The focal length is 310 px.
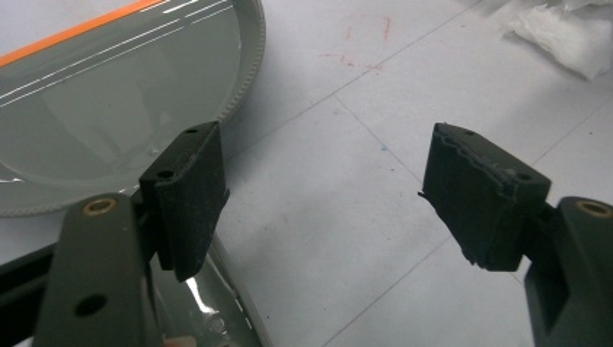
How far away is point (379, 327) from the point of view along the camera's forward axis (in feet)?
0.402

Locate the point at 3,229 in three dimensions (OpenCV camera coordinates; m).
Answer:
(-0.141, 0.026, 0.145)

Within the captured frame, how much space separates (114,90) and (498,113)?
0.692ft

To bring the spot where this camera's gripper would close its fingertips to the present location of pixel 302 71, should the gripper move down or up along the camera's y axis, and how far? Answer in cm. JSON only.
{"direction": "up", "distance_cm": 5.4}

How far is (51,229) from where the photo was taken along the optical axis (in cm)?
14.4

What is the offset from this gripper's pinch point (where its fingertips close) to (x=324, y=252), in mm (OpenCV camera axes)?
(3, 39, 29)

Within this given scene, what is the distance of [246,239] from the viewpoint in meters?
0.140

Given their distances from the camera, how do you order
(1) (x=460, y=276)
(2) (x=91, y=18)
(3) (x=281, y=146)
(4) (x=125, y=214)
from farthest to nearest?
(2) (x=91, y=18), (3) (x=281, y=146), (1) (x=460, y=276), (4) (x=125, y=214)

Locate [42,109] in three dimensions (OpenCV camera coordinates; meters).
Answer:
(-0.147, -0.036, 0.174)

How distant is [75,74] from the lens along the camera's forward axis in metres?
0.184

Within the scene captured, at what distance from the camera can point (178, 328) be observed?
114mm

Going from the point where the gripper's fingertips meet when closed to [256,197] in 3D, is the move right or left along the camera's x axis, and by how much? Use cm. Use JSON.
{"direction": "left", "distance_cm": 2.8}

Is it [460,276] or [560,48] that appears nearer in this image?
[460,276]

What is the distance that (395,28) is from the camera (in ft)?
0.633

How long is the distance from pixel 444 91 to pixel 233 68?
0.119 meters

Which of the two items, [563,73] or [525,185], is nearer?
[525,185]

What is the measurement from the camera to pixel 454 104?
168 mm

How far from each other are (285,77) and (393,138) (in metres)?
0.070

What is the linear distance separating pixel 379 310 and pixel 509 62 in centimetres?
15.5

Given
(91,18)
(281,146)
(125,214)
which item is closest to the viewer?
(125,214)

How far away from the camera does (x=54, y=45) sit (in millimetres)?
191

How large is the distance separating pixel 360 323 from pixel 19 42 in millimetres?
257

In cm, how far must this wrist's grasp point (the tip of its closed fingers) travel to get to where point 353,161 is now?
5.1

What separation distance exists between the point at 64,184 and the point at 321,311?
0.138 m

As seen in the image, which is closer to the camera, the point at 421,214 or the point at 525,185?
the point at 525,185

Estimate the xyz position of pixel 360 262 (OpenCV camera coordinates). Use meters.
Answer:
(0.023, 0.038, 0.134)

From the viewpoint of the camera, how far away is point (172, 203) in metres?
0.074
